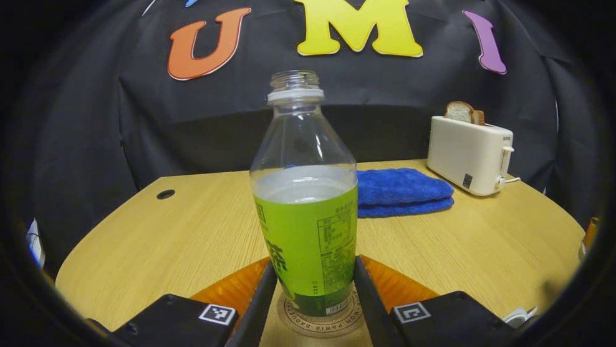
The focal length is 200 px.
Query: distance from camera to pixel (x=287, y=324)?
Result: The picture puts pixel (x=287, y=324) at a depth of 125mm.
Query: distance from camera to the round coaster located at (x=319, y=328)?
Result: The picture puts the round coaster located at (x=319, y=328) at a depth of 118mm.
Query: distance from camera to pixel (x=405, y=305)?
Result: The picture puts pixel (x=405, y=305) at a depth of 65mm.
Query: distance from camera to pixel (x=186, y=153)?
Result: The picture puts pixel (x=186, y=153) at a depth of 510mm.
